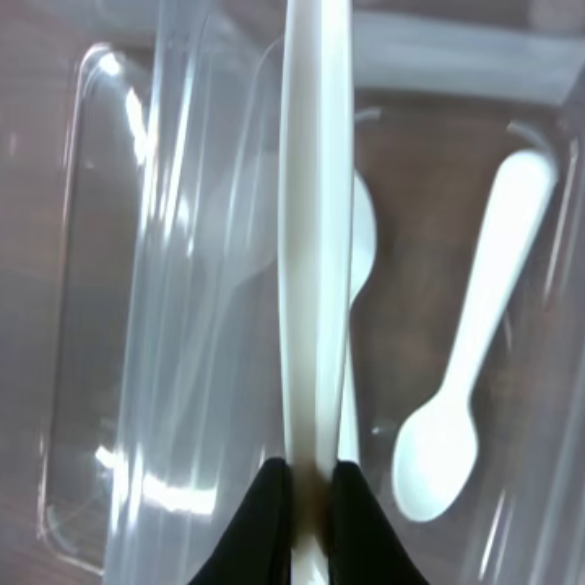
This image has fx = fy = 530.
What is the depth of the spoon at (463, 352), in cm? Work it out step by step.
Actual span ≈ 16.9 cm
Edge pixels: (415, 521), (520, 152)
Span in the image = sqrt((520 - 415)^2 + (521 - 152)^2) = 384 px
Depth = focal length * actual span / span in the image = 530 * 16.9 / 384 = 23.3 cm
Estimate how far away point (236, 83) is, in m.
0.25
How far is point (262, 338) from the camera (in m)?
0.25
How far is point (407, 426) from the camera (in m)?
0.24
